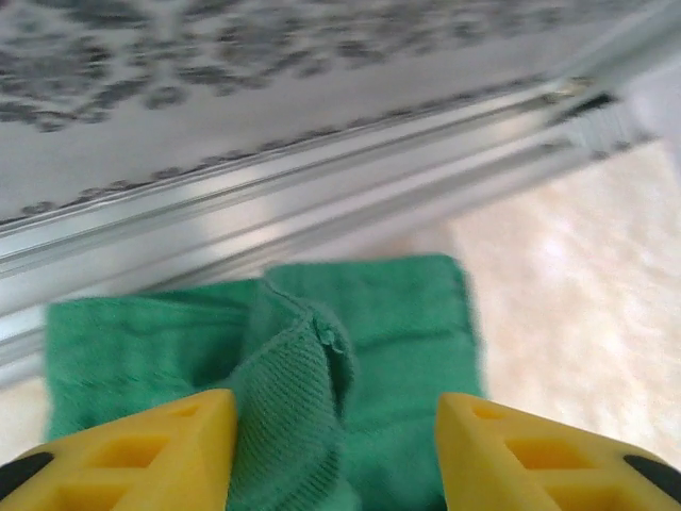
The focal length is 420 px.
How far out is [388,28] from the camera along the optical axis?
0.154m

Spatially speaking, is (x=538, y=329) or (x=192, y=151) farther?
(x=538, y=329)

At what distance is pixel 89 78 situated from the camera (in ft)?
0.376

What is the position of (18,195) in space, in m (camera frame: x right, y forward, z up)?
(-0.129, 0.169, 0.026)

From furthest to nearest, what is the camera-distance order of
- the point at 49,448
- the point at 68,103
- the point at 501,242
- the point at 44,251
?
the point at 501,242
the point at 44,251
the point at 68,103
the point at 49,448

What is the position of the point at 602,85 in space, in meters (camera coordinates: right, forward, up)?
(0.207, 0.318, 0.133)

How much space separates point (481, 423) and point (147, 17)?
0.384ft

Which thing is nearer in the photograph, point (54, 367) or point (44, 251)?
point (54, 367)

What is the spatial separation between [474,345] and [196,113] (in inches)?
6.45

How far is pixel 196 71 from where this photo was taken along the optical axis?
0.132 metres

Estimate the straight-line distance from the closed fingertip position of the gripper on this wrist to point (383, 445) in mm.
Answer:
101

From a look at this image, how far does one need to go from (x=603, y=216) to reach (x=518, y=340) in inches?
4.49

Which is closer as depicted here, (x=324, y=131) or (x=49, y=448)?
(x=49, y=448)

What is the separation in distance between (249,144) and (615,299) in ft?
0.819

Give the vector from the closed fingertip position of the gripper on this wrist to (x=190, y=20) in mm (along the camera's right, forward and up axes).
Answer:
(-38, 15, 97)

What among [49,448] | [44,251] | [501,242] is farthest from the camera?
[501,242]

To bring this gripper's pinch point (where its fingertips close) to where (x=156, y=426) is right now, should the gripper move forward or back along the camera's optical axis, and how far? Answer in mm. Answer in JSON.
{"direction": "back", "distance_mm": 21}

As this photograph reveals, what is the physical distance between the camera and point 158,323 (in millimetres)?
173

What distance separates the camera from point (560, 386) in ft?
0.799

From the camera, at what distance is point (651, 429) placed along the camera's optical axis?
26.5 cm

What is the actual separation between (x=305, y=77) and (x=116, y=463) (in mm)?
147

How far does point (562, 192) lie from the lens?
267 millimetres

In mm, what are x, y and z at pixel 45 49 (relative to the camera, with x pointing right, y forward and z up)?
(-68, 97, 49)

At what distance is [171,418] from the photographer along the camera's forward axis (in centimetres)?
7.6

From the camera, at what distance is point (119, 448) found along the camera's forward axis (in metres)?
0.071

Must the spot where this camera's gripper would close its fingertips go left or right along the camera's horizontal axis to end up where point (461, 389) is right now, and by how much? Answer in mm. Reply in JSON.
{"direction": "right", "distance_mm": 60}

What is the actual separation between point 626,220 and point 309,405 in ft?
0.951
